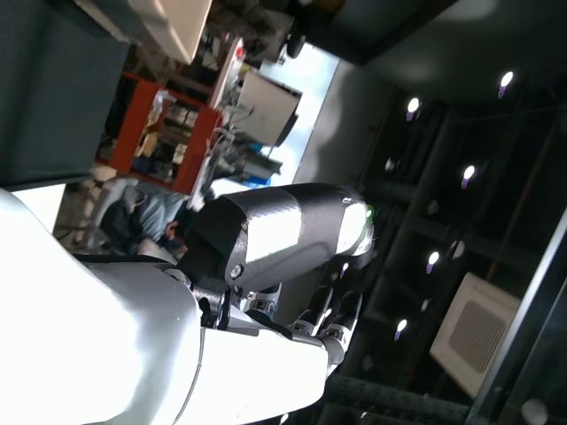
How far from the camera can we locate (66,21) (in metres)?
0.32

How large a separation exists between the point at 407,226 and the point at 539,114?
206.1 cm

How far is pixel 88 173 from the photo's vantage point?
0.49 m

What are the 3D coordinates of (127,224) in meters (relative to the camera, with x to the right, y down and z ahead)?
(-0.762, 0.046, 1.664)

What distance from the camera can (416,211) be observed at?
493.0cm

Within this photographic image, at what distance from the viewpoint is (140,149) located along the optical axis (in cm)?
155.5

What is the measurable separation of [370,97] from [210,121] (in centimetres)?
417.9

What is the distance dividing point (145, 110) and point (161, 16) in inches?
51.94

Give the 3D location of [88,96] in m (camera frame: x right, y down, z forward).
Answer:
(-0.241, -0.144, 0.421)

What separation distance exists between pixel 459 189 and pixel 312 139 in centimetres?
216.2

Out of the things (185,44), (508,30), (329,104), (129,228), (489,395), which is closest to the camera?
(185,44)

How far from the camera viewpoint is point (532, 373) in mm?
2639

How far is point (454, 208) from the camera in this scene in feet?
14.40

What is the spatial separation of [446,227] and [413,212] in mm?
605

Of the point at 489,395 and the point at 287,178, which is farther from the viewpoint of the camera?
the point at 287,178

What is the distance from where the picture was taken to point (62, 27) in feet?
1.05

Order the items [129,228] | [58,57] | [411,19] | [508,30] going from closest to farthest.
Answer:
[58,57], [129,228], [508,30], [411,19]

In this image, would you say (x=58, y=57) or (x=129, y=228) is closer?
(x=58, y=57)

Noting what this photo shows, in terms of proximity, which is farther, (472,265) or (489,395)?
(472,265)

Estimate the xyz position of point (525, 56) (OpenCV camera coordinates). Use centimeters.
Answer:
(247.4, -164.1, 356.4)

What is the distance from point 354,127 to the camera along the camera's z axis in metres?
5.33

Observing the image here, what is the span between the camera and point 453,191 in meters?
4.50

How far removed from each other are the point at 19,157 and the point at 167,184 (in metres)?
1.35
